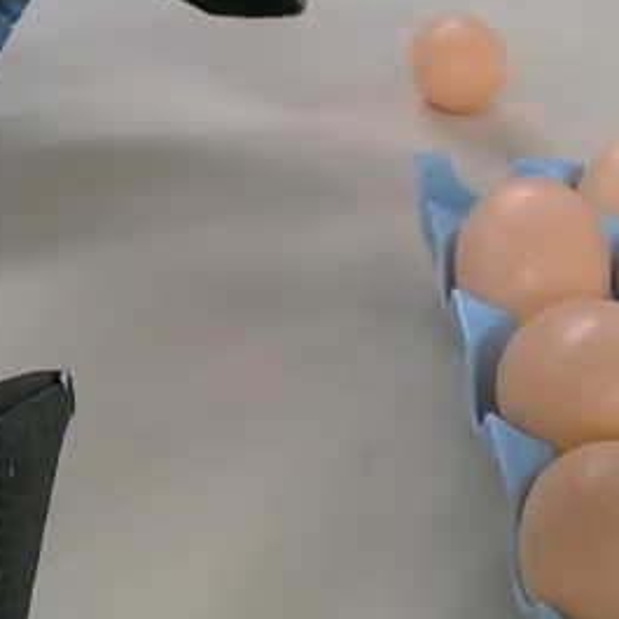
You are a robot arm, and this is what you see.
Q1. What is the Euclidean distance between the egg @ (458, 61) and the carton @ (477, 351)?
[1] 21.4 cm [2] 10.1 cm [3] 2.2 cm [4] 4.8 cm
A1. [1]

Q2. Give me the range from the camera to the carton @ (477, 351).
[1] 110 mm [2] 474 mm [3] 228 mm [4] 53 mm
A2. [3]

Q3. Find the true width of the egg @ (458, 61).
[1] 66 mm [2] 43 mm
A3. [2]

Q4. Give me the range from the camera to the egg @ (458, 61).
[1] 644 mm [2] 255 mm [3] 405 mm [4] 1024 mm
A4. [3]

